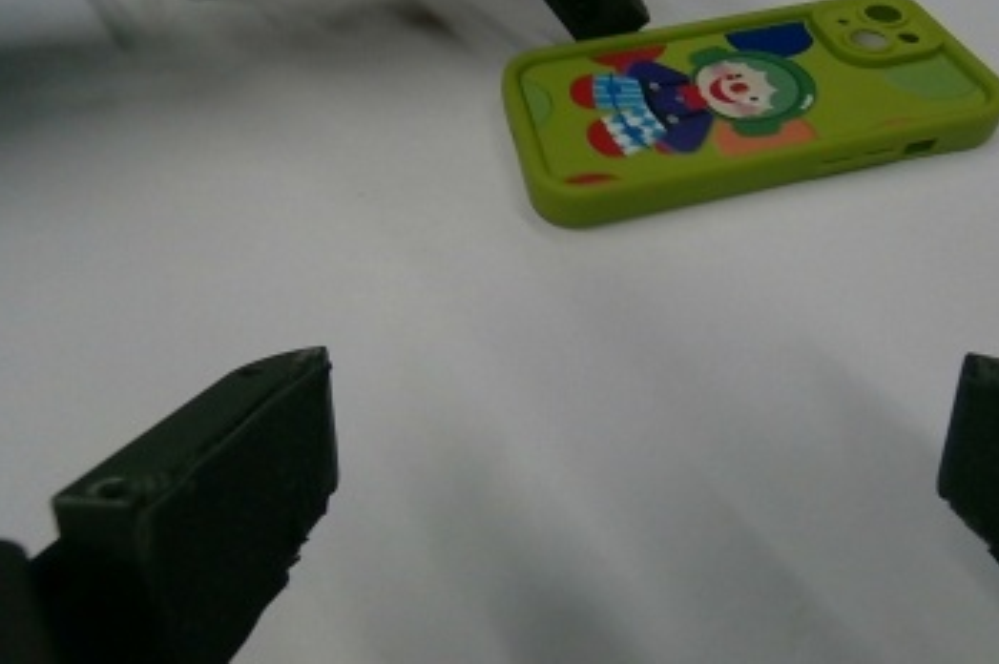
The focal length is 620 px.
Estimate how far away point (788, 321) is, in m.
0.158
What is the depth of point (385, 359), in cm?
15.9
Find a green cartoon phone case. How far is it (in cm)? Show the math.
Position in the image: (691, 113)
Opposite edges: (520, 146), (971, 56)
Size in the image = √((971 − 520)² + (146 − 56)²) = 460 px
Real size ≈ 14.7 cm
Depth = focal length × real size / size in the image = 620 × 14.7 / 460 = 19.8 cm
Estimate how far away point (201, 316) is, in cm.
17.0
